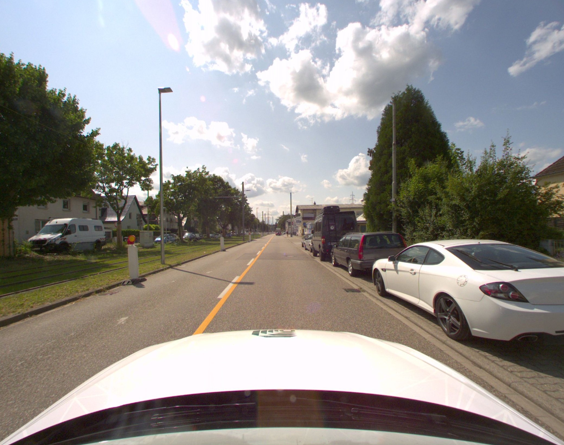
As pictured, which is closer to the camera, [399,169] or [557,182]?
[557,182]

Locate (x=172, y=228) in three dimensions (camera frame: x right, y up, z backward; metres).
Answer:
(-28.80, -1.67, -67.40)

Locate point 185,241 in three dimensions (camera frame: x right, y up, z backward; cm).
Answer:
(-1483, -296, -3967)

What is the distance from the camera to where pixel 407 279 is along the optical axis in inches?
192

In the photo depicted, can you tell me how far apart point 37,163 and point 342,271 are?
656 inches

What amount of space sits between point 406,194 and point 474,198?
5.46m

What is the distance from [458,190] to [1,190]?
77.0 feet

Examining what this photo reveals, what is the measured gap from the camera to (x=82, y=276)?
8.94m

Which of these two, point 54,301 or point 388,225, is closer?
point 54,301

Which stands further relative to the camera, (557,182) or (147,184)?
(147,184)

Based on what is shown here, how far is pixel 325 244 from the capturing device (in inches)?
526

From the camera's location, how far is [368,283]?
7.54 meters

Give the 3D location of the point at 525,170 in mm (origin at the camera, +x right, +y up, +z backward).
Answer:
(10877, 2291, -12424)

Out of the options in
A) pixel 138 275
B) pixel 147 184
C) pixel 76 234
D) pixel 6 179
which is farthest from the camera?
pixel 147 184

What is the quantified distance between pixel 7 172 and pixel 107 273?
9.09m

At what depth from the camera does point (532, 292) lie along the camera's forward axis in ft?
10.2

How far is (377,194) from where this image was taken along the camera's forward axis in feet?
72.3

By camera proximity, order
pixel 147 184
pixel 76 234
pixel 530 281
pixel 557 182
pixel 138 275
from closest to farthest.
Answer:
pixel 530 281 → pixel 138 275 → pixel 557 182 → pixel 76 234 → pixel 147 184

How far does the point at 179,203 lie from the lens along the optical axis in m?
36.8

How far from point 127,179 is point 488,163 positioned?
27.4 m

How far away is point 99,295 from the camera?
6259 millimetres

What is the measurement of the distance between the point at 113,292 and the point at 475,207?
1461cm

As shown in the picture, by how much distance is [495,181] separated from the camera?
13.2 metres
